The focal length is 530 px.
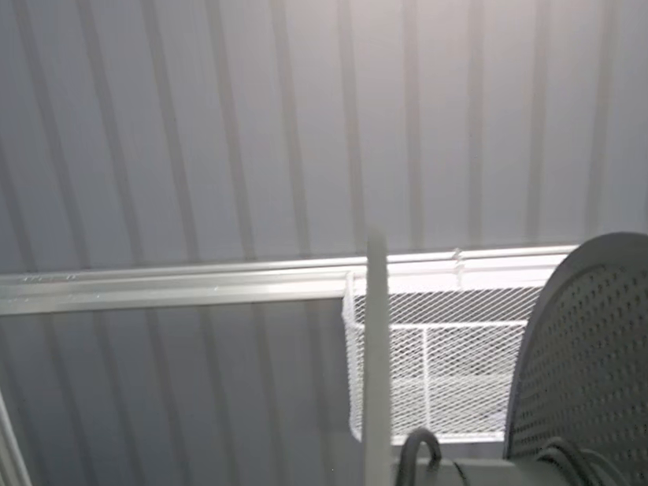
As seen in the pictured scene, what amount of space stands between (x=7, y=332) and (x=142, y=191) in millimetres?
220

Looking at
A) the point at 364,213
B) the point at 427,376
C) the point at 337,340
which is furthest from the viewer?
the point at 337,340

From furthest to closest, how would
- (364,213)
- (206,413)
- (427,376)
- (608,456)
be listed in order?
(206,413)
(364,213)
(427,376)
(608,456)

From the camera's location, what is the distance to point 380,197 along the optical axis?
51.4 cm

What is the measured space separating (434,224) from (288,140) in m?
0.16

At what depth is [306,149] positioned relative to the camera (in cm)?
50.9

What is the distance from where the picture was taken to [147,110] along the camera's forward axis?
20.37 inches

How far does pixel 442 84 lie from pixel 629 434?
15.76 inches

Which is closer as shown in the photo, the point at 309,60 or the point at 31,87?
the point at 309,60

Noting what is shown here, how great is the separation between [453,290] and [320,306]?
0.14 meters

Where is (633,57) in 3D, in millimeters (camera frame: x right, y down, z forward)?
(272, -151, 452)

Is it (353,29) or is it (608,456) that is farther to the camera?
(353,29)

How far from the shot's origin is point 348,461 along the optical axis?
23.80 inches

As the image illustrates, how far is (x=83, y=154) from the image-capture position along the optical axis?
536 millimetres

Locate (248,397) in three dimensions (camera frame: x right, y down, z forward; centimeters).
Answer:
(-8.2, 16.2, 59.2)

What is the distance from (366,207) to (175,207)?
7.39 inches

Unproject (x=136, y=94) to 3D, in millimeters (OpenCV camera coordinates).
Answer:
(-169, -125, 514)

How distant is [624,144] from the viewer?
47.4cm

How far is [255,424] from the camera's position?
0.60 metres

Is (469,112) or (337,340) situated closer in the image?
(469,112)

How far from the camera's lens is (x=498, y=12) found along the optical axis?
0.46 metres

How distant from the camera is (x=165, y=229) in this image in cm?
54.8

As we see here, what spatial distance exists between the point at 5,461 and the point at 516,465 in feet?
2.20
